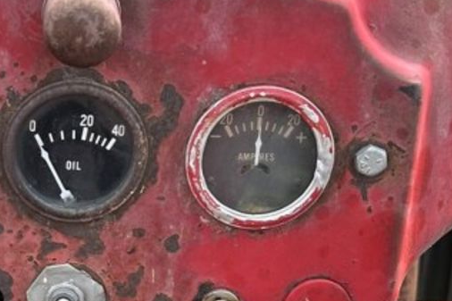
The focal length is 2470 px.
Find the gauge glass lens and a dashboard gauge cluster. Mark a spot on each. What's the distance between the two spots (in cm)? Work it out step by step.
Gauge glass lens: at (77, 151), depth: about 91.1 cm
Dashboard gauge cluster: at (79, 151), depth: about 91.1 cm
Gap across the image: about 0.1 cm
Depth gap = 91.1 - 91.1 = 0.0 cm
Distance = sqrt(gap across the image^2 + depth gap^2) = sqrt(0.1^2 + 0.0^2) = 0.1 cm
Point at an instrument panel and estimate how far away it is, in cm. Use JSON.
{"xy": [70, 201], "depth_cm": 91.6}
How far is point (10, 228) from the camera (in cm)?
92.3
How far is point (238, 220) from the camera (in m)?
0.92
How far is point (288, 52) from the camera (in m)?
0.89
